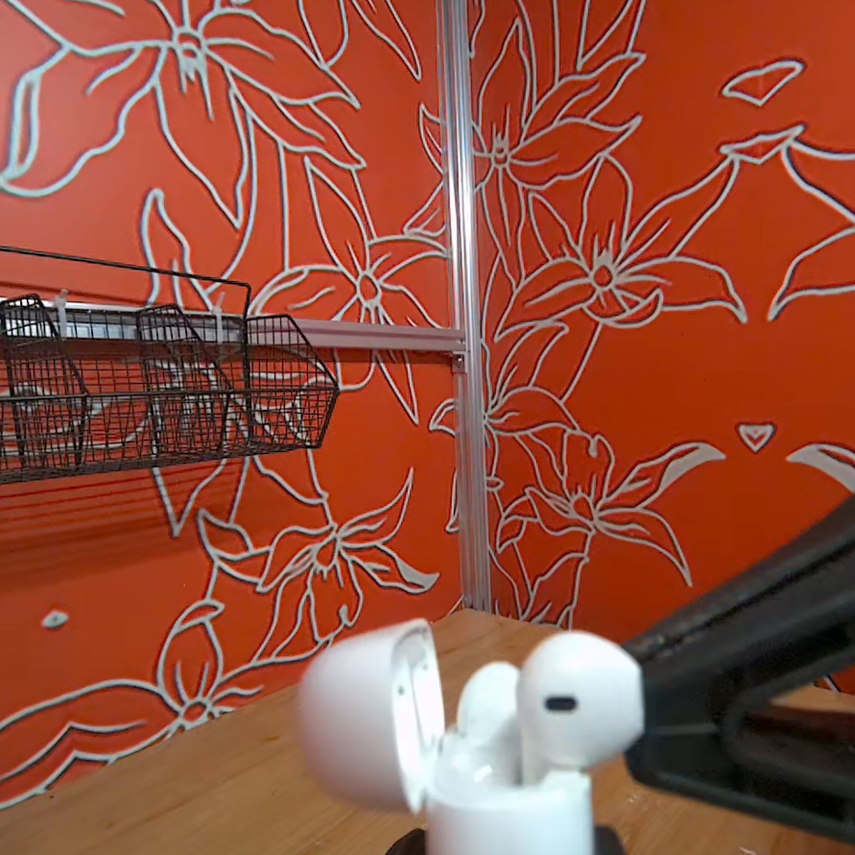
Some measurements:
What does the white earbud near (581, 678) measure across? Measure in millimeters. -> Best guess: 16 mm.
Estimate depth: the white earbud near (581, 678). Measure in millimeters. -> It's 81 mm away.
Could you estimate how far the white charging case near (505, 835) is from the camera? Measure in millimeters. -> Depth: 71 mm.
